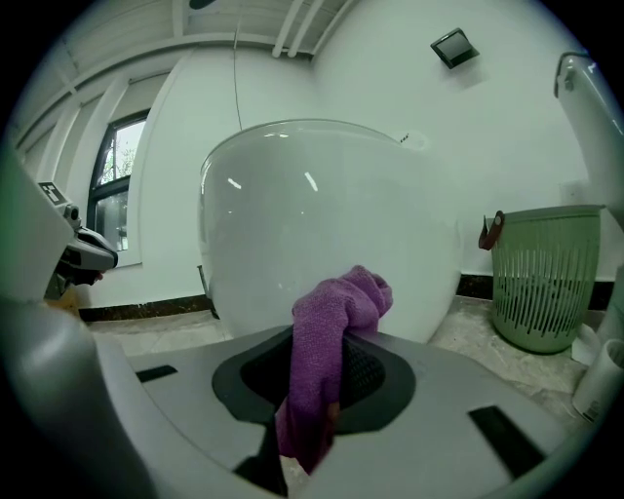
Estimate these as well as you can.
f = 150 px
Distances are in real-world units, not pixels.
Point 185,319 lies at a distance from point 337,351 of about 94.4 centimetres.
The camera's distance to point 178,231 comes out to 71.6 centimetres.
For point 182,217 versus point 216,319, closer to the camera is point 216,319.
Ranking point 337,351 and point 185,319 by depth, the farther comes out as point 185,319.
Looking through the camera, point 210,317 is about 64.7 centimetres away.
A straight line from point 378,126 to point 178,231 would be 139.0 centimetres long.
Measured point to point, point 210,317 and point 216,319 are 6.4 centimetres apart.
